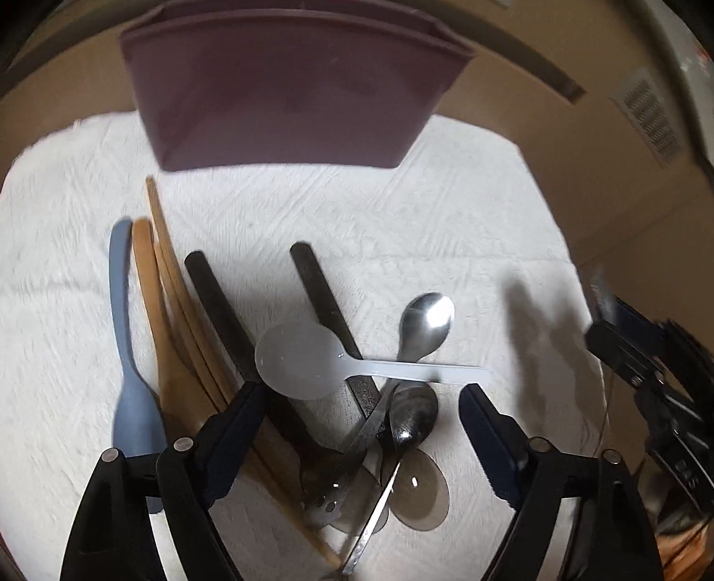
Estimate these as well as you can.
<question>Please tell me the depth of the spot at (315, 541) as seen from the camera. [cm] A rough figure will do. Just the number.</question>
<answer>10</answer>
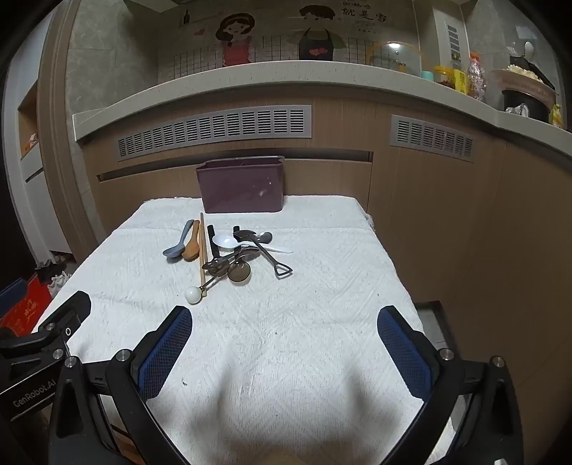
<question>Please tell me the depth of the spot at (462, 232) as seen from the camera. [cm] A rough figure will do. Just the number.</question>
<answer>55</answer>
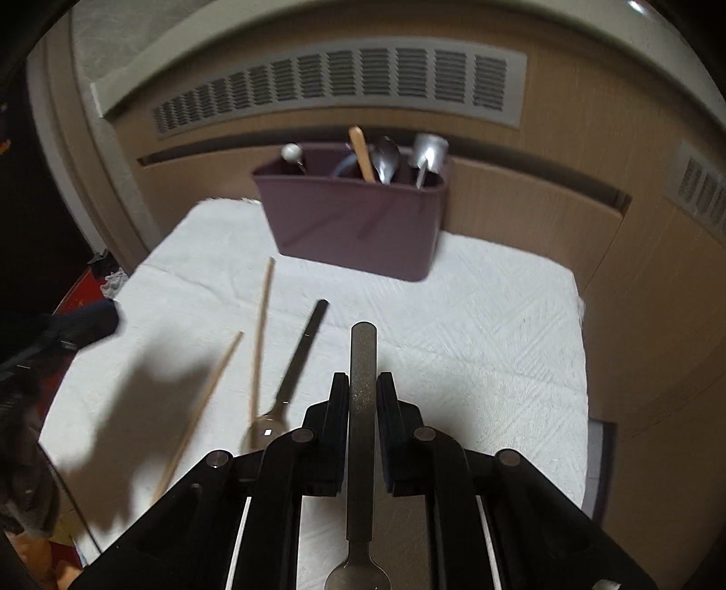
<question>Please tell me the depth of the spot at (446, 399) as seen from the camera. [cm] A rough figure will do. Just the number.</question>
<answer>20</answer>
